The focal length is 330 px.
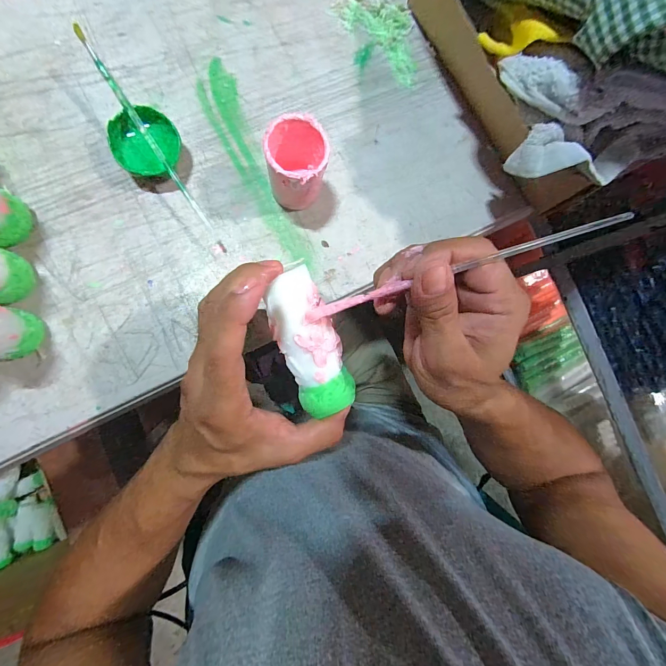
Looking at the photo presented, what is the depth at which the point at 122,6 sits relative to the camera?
0.31m

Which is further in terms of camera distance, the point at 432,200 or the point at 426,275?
the point at 432,200

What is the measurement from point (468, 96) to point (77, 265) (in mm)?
414

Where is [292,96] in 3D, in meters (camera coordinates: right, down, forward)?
(-0.039, -0.229, 0.319)

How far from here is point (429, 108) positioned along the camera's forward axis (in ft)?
1.12

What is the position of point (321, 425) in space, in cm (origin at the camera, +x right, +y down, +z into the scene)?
(-0.8, 6.7, 23.8)

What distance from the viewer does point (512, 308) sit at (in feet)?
0.63

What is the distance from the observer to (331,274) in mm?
313

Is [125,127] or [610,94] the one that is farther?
[125,127]

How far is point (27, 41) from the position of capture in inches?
11.41

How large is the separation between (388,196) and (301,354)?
195 mm

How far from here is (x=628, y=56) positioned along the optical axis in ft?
0.70

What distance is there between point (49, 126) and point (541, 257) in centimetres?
83.4

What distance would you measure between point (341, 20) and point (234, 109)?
14.8 cm

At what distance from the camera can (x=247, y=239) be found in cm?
30.3

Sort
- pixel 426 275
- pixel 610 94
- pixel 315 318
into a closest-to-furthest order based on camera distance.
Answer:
pixel 426 275, pixel 315 318, pixel 610 94

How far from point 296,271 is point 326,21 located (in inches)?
11.83

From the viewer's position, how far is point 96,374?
27.7 cm

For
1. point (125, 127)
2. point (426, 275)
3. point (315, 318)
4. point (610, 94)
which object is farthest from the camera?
point (125, 127)

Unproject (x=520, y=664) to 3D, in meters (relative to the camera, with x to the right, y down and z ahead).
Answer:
(0.092, 0.163, 0.162)

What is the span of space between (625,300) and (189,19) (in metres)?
0.78

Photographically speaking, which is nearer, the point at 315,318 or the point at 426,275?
the point at 426,275

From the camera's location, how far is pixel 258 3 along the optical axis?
32.4cm
